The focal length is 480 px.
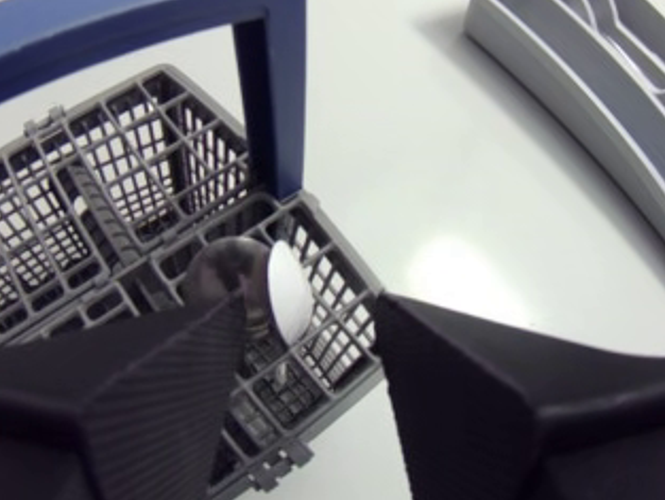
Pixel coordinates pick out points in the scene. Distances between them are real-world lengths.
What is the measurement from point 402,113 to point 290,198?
0.712 ft

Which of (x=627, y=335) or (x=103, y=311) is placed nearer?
(x=103, y=311)

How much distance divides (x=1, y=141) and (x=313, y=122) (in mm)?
232

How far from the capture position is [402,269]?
11.50 inches

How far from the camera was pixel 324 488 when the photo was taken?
0.23 meters

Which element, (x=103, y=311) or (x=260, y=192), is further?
(x=260, y=192)

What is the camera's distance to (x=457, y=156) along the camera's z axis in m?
0.34

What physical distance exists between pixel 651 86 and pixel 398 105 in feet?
1.06

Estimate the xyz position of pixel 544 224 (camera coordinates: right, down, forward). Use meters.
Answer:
(0.153, -0.015, 0.324)

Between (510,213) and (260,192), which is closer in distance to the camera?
(260,192)

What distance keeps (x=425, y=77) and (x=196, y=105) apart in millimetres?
251

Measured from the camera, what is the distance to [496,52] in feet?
1.27

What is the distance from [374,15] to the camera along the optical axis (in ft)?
1.31

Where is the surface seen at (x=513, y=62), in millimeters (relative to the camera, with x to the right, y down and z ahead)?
(160, -158, 377)

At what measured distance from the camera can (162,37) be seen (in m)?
0.07

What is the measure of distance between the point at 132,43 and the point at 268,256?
6.2 cm

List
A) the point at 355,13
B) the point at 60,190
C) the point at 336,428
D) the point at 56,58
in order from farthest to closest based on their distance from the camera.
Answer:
the point at 355,13 → the point at 336,428 → the point at 60,190 → the point at 56,58

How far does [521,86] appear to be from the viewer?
38.8 cm

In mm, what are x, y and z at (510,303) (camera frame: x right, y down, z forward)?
(114, 36, 293)

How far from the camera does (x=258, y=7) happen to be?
0.271 ft

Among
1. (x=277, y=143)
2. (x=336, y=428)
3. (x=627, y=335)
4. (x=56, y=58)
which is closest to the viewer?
(x=56, y=58)

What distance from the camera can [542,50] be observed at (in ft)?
1.09

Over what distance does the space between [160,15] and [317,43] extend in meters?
0.33
